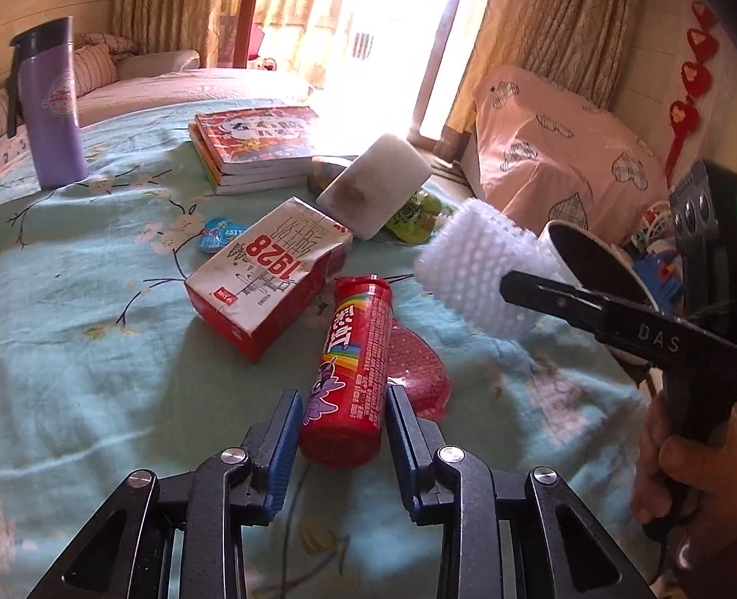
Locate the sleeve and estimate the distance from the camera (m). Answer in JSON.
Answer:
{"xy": [475, 265], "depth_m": 0.164}

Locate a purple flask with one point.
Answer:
[53,109]

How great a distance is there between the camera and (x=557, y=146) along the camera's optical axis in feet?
3.698

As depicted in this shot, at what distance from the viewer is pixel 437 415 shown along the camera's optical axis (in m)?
0.141

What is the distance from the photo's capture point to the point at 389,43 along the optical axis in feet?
8.180

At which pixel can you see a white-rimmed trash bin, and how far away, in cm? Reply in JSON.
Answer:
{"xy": [558, 229], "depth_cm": 34.0}

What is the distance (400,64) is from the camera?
103.40 inches

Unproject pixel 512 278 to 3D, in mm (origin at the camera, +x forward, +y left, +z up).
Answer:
(158, -77, 12)

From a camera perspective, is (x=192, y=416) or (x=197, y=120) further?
(x=197, y=120)

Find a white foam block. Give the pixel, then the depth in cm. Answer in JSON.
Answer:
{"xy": [374, 182], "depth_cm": 21.7}

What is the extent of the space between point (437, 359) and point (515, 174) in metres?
1.234

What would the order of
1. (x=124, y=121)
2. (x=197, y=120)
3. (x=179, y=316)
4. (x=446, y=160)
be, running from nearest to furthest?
(x=179, y=316) < (x=197, y=120) < (x=124, y=121) < (x=446, y=160)

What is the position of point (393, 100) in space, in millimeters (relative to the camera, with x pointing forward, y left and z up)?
(2746, -293, 1987)

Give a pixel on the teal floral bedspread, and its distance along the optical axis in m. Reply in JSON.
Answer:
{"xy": [71, 338], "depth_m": 0.122}

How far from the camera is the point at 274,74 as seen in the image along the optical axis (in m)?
1.409

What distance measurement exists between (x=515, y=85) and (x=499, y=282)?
1.782 meters

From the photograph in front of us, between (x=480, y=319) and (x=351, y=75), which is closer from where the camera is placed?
(x=480, y=319)

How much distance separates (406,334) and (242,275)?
89mm

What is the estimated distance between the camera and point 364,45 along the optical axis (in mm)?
2521

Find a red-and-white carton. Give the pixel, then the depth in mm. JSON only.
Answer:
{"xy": [263, 276], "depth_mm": 151}

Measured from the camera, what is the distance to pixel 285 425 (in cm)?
9.1

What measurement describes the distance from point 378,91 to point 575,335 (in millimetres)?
3374

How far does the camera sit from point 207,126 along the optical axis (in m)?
0.278
